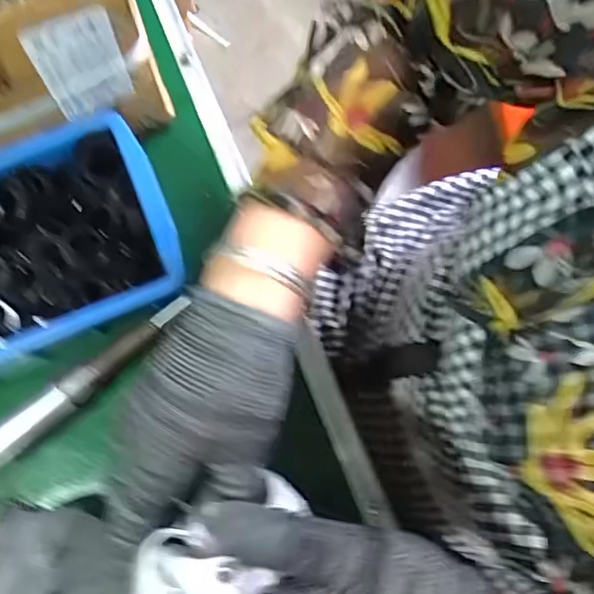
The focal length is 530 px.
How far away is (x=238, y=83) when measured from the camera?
4.414 feet

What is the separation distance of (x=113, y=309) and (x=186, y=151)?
0.156 meters

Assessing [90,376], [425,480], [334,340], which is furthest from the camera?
[334,340]

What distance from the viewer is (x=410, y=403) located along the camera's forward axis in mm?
402

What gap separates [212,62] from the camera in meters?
1.300

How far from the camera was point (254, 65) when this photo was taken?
1.303m

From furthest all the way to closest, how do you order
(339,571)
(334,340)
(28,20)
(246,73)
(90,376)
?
(246,73)
(334,340)
(90,376)
(28,20)
(339,571)

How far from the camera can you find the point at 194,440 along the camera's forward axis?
22.5 centimetres

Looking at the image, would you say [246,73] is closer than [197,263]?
No

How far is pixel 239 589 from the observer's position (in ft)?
0.699

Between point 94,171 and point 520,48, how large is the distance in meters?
0.280

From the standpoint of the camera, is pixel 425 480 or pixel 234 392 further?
pixel 425 480

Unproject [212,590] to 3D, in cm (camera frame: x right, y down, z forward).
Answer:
(-3.5, 12.0, 21.1)

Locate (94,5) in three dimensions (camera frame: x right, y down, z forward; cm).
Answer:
(-11.3, -16.2, 29.2)

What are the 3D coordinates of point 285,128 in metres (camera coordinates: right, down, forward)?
(-0.007, -0.088, 0.282)

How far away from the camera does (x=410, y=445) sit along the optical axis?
41.0 cm

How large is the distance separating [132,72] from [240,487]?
27.8 centimetres

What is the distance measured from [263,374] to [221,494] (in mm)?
65

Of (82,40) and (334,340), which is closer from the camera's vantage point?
(82,40)

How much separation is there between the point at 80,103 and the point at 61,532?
281 millimetres

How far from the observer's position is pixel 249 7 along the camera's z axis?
124.3 centimetres

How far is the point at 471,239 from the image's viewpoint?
28.7cm

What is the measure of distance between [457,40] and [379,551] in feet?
0.718
